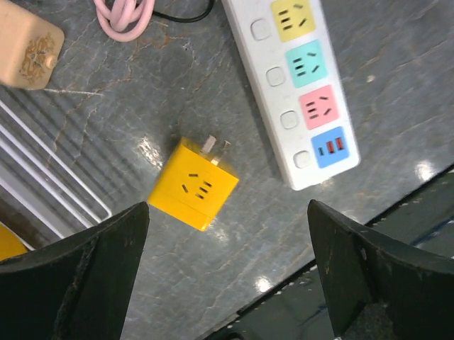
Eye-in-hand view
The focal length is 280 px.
Query: On which side, left or right, of the fingers is the yellow cube socket adapter seen at (196, 182)? Tell me briefly.
Result: Going by the photo, left.
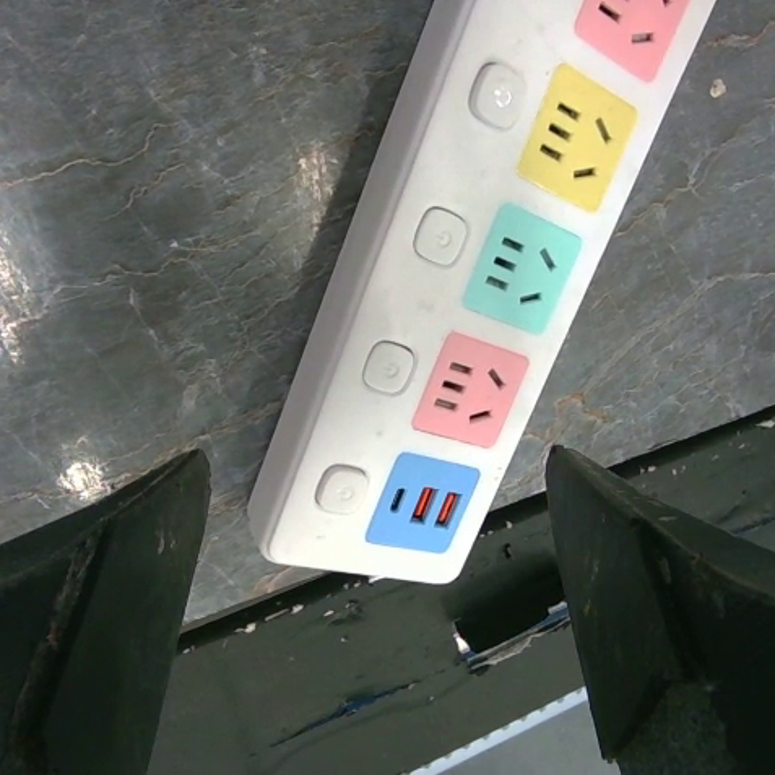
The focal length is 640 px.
Query: On which side, left or right, of the fingers is the white adapter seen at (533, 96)? Tell me briefly.
Result: Going by the photo, right.
